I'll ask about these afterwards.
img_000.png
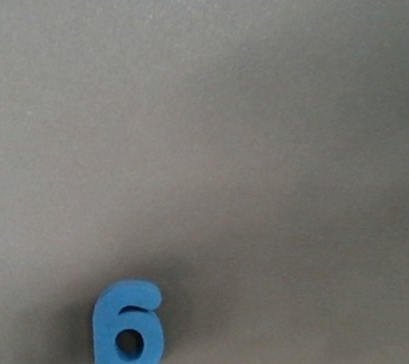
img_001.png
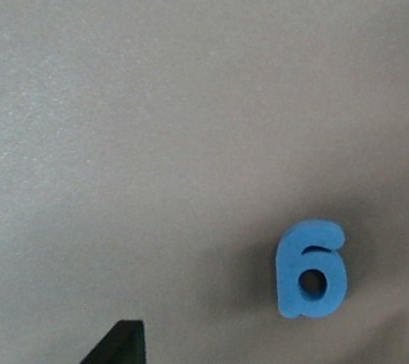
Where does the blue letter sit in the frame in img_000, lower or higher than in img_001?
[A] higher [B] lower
B
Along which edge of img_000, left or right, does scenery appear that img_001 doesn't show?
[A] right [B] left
A
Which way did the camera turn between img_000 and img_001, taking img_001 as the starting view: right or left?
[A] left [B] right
B
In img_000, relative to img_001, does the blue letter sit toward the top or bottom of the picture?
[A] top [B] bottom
B
